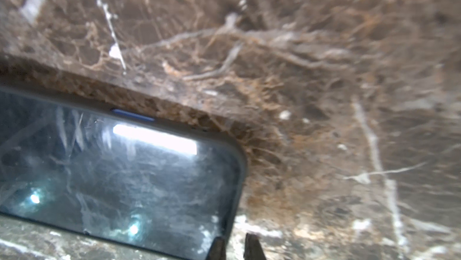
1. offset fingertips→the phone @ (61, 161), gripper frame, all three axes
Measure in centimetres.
8.0 cm left; 3.5 cm up; 1.6 cm forward
